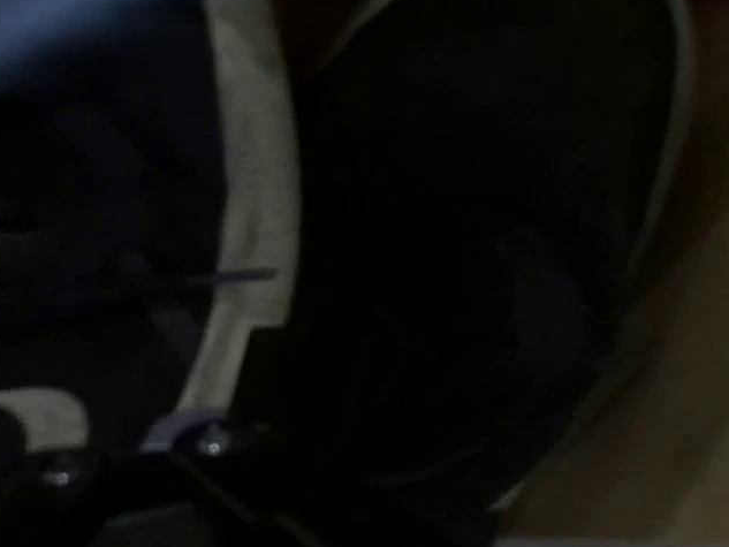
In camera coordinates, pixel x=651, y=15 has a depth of 19cm.
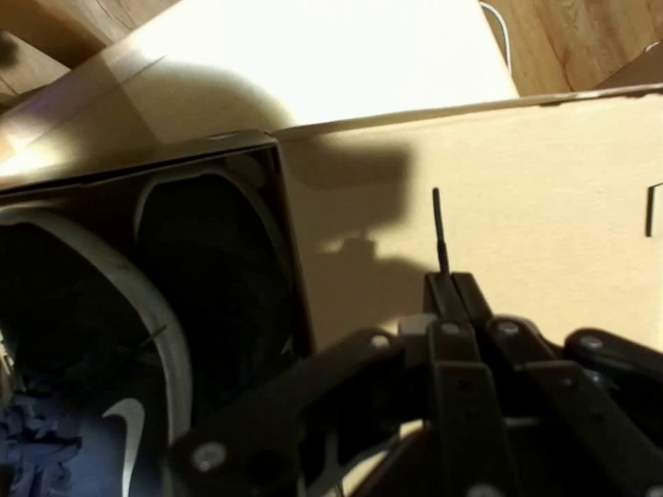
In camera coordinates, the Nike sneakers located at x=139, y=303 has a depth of 34cm.
